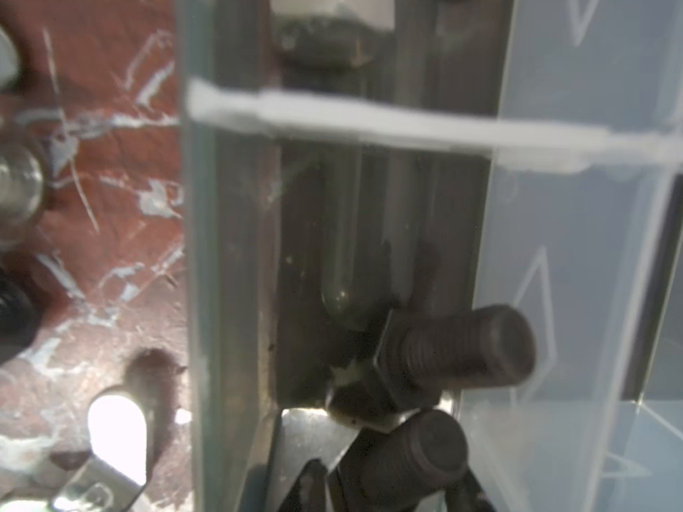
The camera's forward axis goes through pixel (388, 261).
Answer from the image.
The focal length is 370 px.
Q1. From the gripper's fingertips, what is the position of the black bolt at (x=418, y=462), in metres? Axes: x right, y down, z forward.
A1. 0.006, -0.013, -0.019

